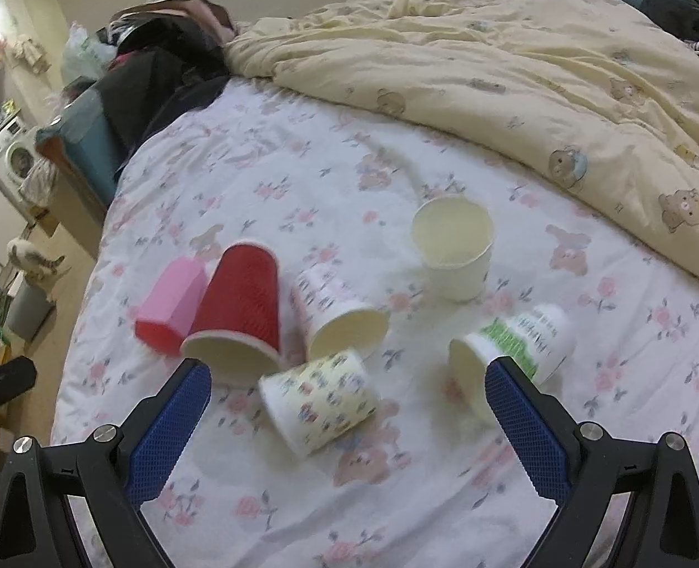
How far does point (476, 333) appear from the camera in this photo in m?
0.226

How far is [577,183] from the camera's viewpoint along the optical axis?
0.311 m

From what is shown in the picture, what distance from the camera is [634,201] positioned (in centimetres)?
26.7

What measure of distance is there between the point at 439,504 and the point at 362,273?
0.758ft

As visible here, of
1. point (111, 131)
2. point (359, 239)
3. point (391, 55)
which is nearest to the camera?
point (359, 239)

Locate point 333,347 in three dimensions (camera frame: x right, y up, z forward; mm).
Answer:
(-12, -50, 267)

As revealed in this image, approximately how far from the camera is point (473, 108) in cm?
38.3

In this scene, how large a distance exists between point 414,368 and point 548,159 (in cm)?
28.1

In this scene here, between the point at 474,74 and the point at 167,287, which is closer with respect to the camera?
the point at 167,287

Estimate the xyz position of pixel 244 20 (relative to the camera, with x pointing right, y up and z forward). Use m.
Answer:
(-0.457, 1.126, 1.095)

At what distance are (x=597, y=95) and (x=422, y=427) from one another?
20.86 inches

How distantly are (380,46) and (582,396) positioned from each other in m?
0.613

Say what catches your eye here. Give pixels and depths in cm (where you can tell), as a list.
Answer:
- pink plastic cup [168, 306]: 30.1 cm
- floral cup [319, 406]: 21.9 cm
- plain white cup [453, 248]: 28.6 cm
- red ribbed paper cup [237, 311]: 26.3 cm
- cream bear-print duvet [557, 79]: 40.1 cm
- green-printed cup [514, 348]

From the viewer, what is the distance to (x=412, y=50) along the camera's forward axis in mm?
486

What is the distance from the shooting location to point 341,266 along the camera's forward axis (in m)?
0.360

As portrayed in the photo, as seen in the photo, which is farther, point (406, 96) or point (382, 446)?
point (406, 96)

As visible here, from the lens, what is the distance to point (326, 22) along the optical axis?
2.831 ft

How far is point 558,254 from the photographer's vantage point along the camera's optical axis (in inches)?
11.66
